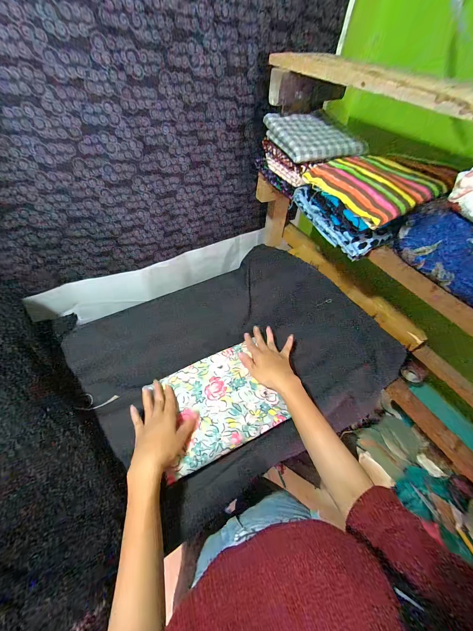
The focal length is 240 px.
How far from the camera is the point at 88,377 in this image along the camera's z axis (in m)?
0.503

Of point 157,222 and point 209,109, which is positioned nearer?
point 209,109

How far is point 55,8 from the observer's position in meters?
0.356

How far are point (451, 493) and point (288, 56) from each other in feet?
3.432

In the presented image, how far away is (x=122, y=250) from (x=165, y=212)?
166 millimetres

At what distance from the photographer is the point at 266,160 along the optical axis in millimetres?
583

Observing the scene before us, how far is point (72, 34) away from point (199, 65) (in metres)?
0.227

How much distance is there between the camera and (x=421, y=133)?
0.606 meters

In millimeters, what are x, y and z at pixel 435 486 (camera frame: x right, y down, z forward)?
(490, 421, 580)

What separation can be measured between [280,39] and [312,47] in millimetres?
92

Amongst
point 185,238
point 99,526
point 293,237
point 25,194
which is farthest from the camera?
point 293,237

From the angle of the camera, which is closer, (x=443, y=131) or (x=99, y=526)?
(x=99, y=526)

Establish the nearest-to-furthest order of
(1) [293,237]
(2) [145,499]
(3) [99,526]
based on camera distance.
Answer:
(2) [145,499], (3) [99,526], (1) [293,237]

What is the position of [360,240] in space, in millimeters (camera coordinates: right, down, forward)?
(237, -144, 450)

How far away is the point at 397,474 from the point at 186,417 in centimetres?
57.8

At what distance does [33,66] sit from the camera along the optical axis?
1.267 ft

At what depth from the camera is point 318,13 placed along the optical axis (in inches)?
20.55

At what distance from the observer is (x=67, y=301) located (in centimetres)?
76.4

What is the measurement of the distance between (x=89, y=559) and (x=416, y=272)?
689mm

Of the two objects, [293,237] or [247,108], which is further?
[293,237]

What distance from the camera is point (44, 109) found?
42.5 cm

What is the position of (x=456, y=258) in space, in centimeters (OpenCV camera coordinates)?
(33.6, -8.7, 35.9)

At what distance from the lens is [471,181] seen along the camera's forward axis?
32.5cm
